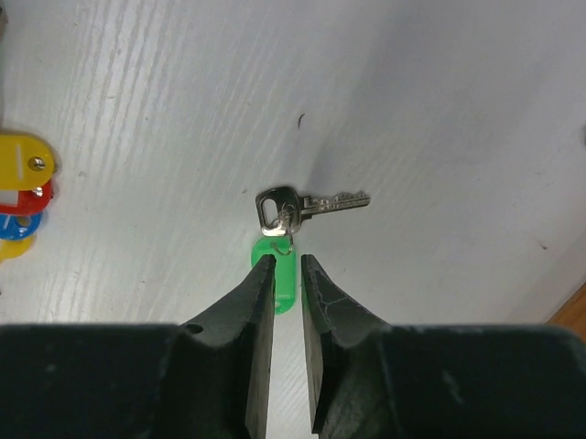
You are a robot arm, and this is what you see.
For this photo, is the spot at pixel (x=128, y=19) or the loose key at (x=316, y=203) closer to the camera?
the spot at pixel (x=128, y=19)

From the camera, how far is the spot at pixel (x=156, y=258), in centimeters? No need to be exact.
17 cm

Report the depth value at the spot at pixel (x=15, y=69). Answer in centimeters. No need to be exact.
13 cm

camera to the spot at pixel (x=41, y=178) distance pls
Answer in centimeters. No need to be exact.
15 cm

